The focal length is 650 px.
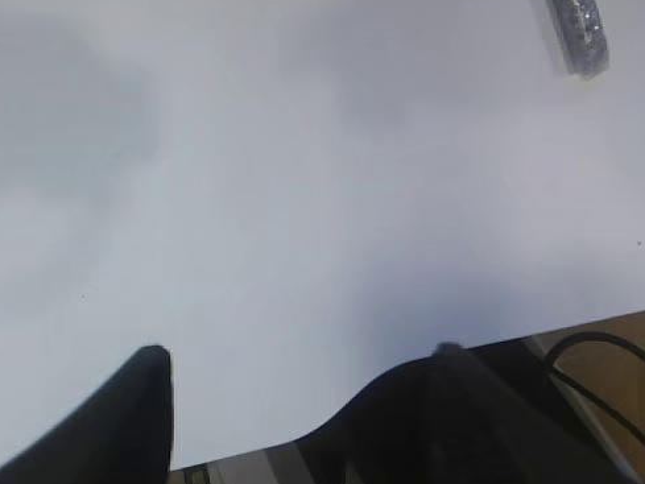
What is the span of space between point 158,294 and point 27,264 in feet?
0.160

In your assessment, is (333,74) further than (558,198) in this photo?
No

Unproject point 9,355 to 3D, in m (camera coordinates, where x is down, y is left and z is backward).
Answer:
(0.042, 0.116, -0.239)

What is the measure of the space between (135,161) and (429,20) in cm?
12.6

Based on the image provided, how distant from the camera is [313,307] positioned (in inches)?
10.57

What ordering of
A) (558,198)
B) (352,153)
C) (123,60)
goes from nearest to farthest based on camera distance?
(123,60) < (352,153) < (558,198)

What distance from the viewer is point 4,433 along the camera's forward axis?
24.5 centimetres

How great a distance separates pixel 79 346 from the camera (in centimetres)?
24.6

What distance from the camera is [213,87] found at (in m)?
0.237

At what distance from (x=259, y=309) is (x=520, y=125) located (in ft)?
0.434

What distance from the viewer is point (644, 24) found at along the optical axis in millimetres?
278

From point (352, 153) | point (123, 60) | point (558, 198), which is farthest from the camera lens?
point (558, 198)

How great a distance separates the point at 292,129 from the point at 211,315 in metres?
0.080

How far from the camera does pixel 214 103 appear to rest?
238 millimetres

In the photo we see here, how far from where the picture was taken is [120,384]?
0.326 feet

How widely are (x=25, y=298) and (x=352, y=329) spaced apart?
12.9cm

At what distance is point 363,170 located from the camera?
26.1 centimetres

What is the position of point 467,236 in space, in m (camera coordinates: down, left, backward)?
(-0.002, -0.062, -0.281)

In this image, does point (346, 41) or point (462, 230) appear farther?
point (462, 230)

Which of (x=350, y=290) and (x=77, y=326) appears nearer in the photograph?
(x=77, y=326)

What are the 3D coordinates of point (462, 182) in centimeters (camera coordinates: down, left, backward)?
(-2.5, -5.8, -27.4)

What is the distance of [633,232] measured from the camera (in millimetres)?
302

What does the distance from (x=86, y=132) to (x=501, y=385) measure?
179mm
